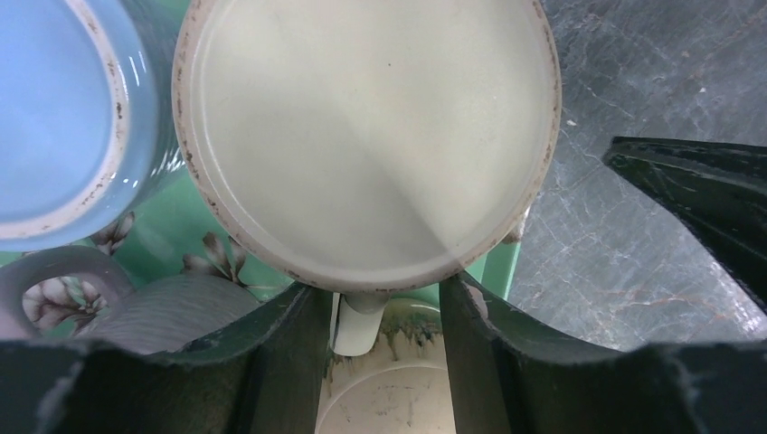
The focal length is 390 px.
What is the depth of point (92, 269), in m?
0.19
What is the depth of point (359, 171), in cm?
10.3
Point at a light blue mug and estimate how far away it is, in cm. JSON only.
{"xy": [54, 108], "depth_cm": 11.5}
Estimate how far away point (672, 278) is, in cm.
25.8
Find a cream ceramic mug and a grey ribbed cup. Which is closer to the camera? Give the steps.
Cream ceramic mug: at (362, 136), depth ≈ 10.1 cm
Grey ribbed cup: at (171, 312), depth ≈ 17.3 cm
Depths: 10.1 < 17.3
Answer: cream ceramic mug
